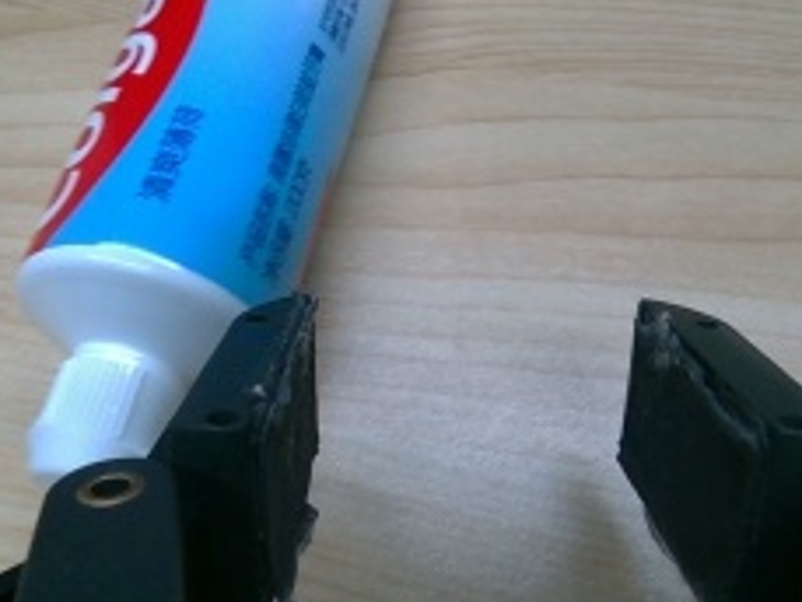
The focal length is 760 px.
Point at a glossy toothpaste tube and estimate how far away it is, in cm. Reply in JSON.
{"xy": [183, 211], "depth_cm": 10.1}
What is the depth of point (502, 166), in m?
0.15
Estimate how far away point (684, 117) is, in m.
0.16
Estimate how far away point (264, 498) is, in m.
0.07
